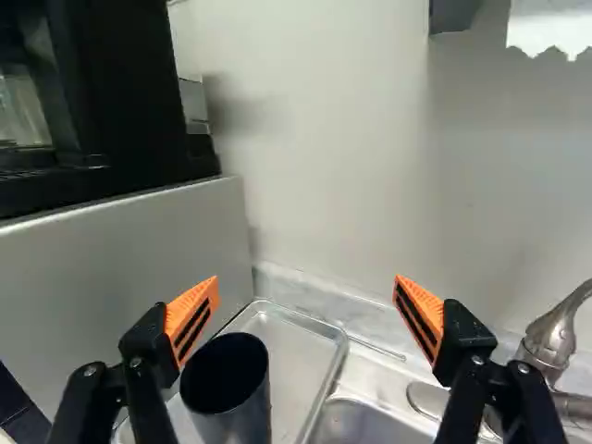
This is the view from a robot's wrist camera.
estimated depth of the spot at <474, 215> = 33.3 cm
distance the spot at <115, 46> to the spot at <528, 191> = 54.3 cm
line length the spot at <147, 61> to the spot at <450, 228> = 48.6 cm
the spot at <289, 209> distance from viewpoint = 48.0 cm
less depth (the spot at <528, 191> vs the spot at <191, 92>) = the spot at <528, 191>
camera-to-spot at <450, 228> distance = 35.3 cm
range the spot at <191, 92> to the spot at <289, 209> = 26.5 cm
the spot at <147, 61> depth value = 27.3 cm
